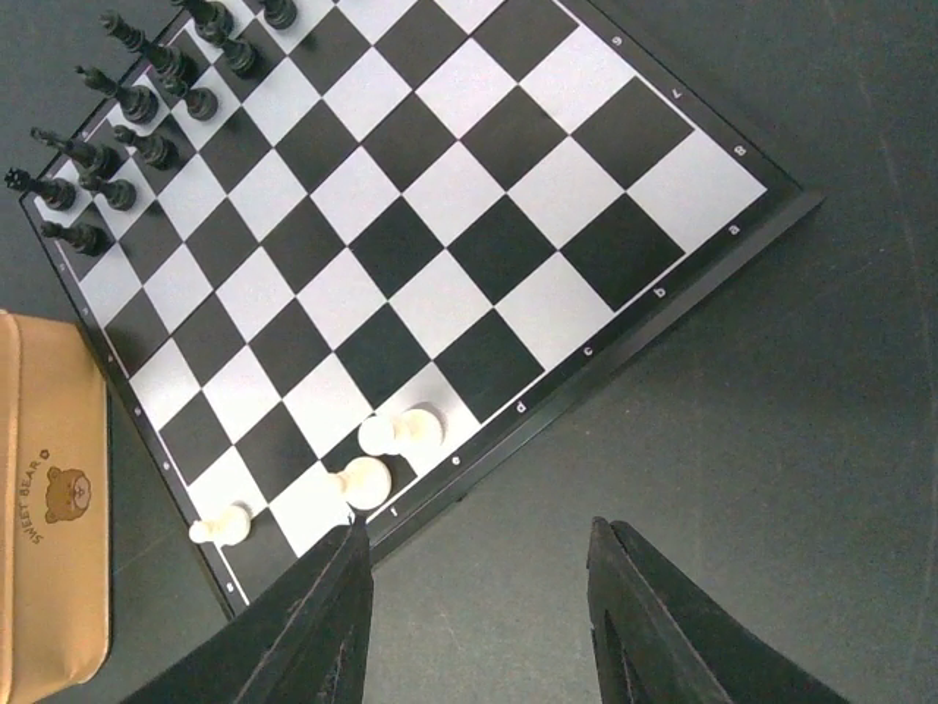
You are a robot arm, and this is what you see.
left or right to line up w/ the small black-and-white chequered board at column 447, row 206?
left

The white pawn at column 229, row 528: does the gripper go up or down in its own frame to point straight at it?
down

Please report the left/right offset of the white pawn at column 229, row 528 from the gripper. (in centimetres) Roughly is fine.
10 cm to the left

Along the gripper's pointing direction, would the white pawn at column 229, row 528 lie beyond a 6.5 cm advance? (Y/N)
Y

